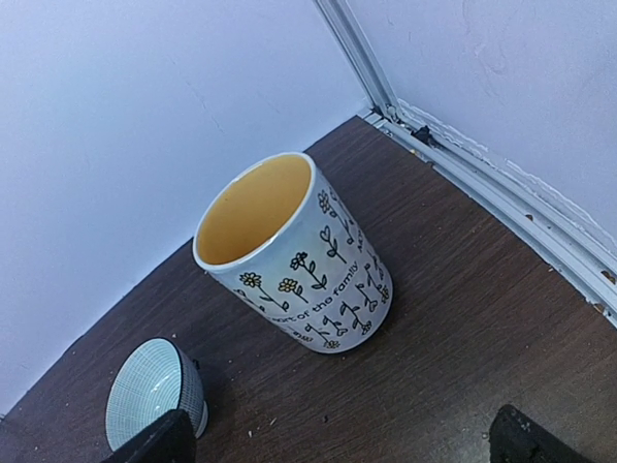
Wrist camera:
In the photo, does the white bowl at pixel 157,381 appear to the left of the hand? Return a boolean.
true
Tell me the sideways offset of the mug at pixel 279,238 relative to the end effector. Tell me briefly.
From here, 3 centimetres to the left.
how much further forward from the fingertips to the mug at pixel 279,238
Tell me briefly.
The mug at pixel 279,238 is 9 centimetres ahead.
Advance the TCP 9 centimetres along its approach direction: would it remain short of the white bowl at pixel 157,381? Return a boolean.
true
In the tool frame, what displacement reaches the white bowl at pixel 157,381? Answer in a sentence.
Move 17 centimetres to the left, 14 centimetres down and 14 centimetres forward.
